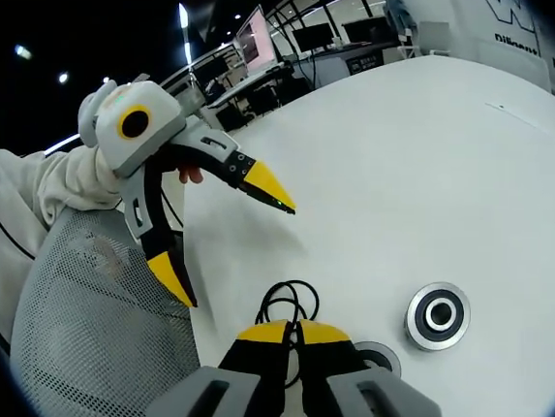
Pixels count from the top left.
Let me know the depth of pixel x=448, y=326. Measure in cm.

6.7 cm

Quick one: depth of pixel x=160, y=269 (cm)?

13.5 cm

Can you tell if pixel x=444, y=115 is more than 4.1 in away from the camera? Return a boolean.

true

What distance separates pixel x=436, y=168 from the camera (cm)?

16.3 cm

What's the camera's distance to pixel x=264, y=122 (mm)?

497 mm

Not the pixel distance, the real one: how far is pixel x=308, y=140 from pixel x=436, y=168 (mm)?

202 mm

